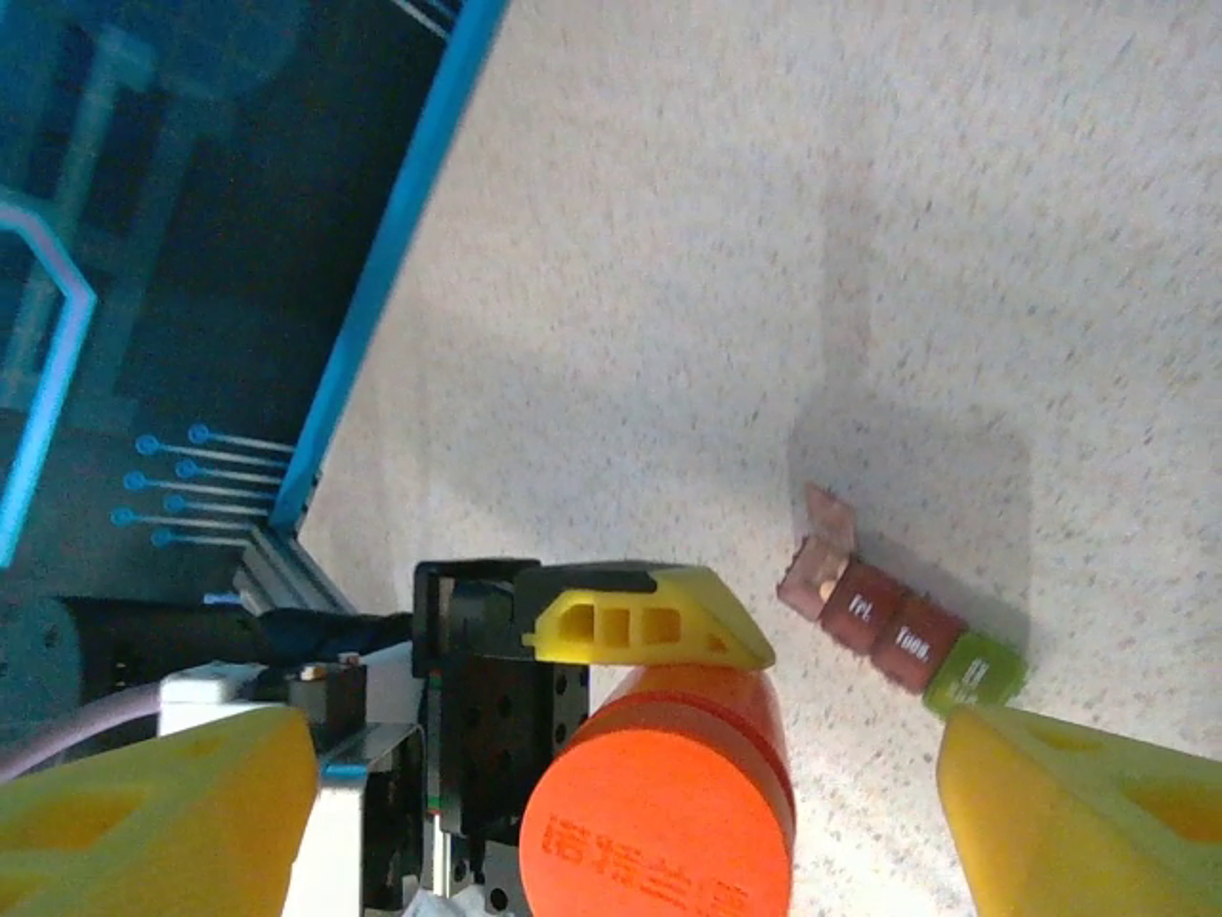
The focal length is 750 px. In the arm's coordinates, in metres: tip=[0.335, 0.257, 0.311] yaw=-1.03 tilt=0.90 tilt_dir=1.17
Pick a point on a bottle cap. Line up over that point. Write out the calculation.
Bottle cap: pixel (659, 831)
Going straight down, the gripper lands at: (1026, 666)
Offset right in the picture ≈ -0.023 m
Offset up in the picture ≈ -0.021 m
Picture right, in the arm's axes = (cos(yaw), sin(yaw)) = (cos(-1.03), sin(-1.03)) = (0.515, -0.857)
Picture up, in the arm's axes = (-sin(yaw), cos(yaw)) = (0.857, 0.515)
Move = offset right · picture right + offset up · picture up = -0.023 · (0.515, -0.857) + (-0.021) · (0.857, 0.515) = (-0.030, 0.009) m
Target = tip + move = (0.335, 0.257) + (-0.030, 0.009) = (0.305, 0.266) m
Length of the move = √((-0.030)² + 0.009²) = 0.031 m
Lined up to begin with (within 0.02 m)? 0.031 ≥ 0.02, so no
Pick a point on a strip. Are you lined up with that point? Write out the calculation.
Strip: pixel (898, 631)
Going straight down, the gripper lands at: (1026, 666)
Offset right in the picture ≈ -0.051 m
Offset up in the picture ≈ 0.016 m
Picture right, in the arm's axes = (cos(yaw), sin(yaw)) = (cos(-1.03), sin(-1.03)) = (0.515, -0.857)
Picture up, in the arm's axes = (-sin(yaw), cos(yaw)) = (0.857, 0.515)
Move = offset right · picture right + offset up · picture up = -0.051 · (0.515, -0.857) + 0.016 · (0.857, 0.515) = (-0.013, 0.052) m
Target = tip + move = (0.335, 0.257) + (-0.013, 0.052) = (0.322, 0.309) m
Length of the move = √((-0.013)² + 0.052²) = 0.054 m
Lined up (within 0.02 m)? 0.054 ≥ 0.02, so no
